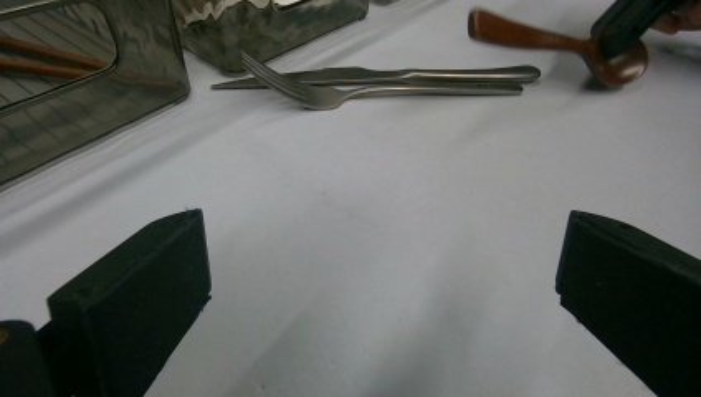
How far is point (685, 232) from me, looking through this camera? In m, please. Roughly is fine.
Somewhere near 0.19 metres.
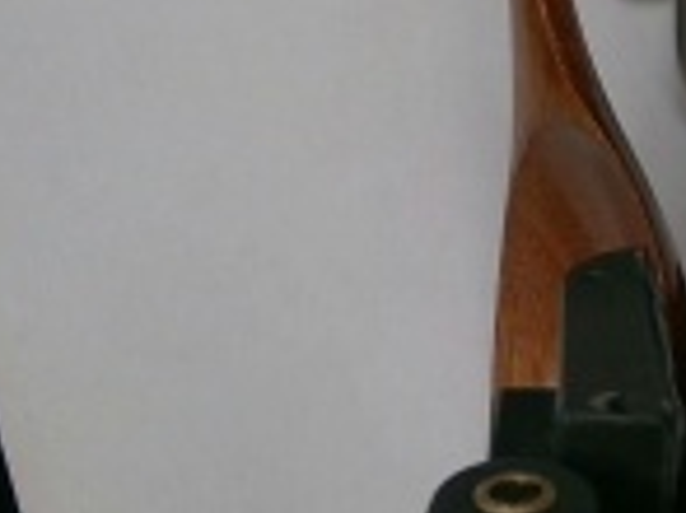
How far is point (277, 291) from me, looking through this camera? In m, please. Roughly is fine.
Somewhere near 0.16 metres.
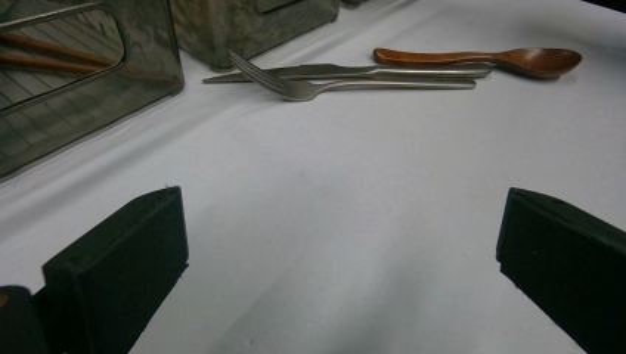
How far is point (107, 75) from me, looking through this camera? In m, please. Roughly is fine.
Somewhere near 0.16 metres.
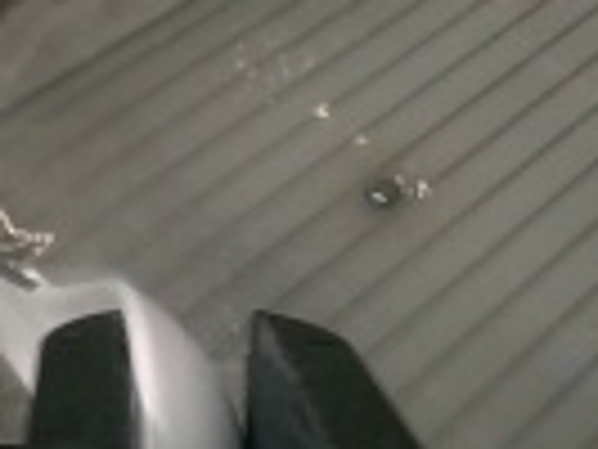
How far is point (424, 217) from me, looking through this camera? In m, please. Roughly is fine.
Somewhere near 0.23 metres.
